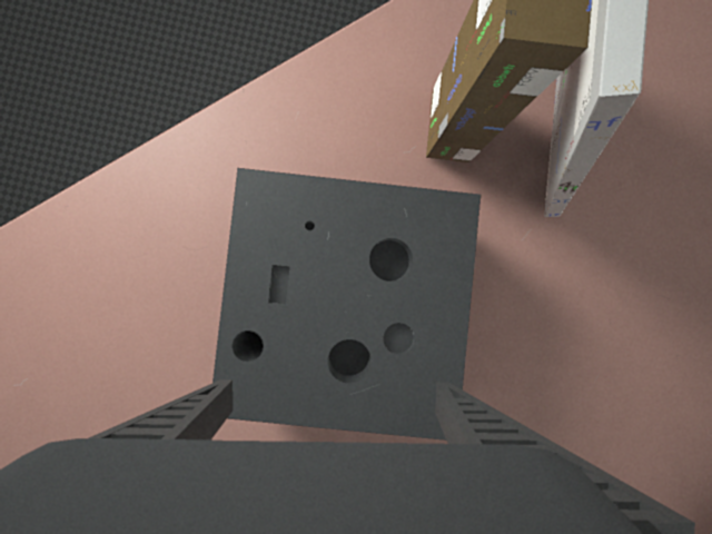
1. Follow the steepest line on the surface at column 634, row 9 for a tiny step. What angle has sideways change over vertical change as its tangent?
66°
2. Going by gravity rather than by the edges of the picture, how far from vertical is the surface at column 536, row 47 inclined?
2°
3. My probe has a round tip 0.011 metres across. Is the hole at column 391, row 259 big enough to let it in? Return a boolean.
true
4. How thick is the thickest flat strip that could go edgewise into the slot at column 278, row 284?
0.009 metres
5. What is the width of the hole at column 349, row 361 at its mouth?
0.022 metres
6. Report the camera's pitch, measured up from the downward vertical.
2°
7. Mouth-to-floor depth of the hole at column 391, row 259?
0.012 metres
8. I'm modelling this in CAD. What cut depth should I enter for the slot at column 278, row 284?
0.003 metres
